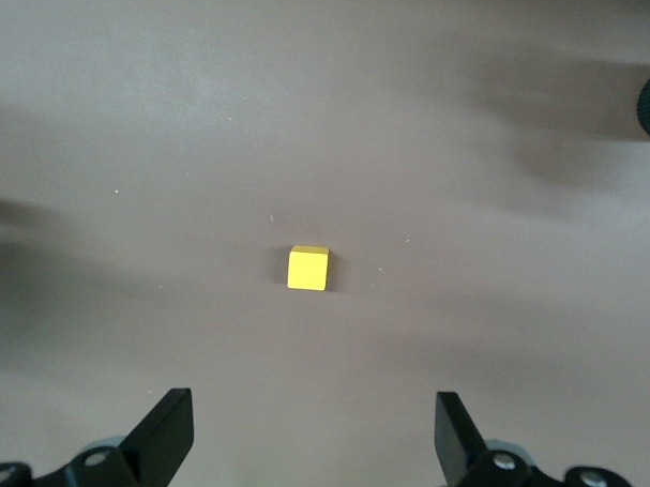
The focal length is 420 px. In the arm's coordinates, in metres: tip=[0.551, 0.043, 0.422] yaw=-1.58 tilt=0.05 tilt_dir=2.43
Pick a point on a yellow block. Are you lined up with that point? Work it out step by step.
Yellow block: pixel (307, 264)
Going straight down, the gripper lands at: (344, 246)
Error right in the picture ≈ -0.047 m
Error up in the picture ≈ -0.016 m
Picture right, in the arm's axes = (cos(yaw), sin(yaw)) = (cos(-1.58), sin(-1.58)) = (-0.009, -1.000)
Picture up, in the arm's axes = (-sin(yaw), cos(yaw)) = (1.000, -0.009)
Move = error right · picture right + error up · picture up = -0.047 · (-0.009, -1.000) + (-0.016) · (1.000, -0.009) = (-0.016, 0.047) m
Goal = tip + move = (0.551, 0.043) + (-0.016, 0.047) = (0.535, 0.090) m
Length of the move = √((-0.016)² + 0.047²) = 0.050 m
Lined up (within 0.02 m)? 0.050 ≥ 0.02, so no
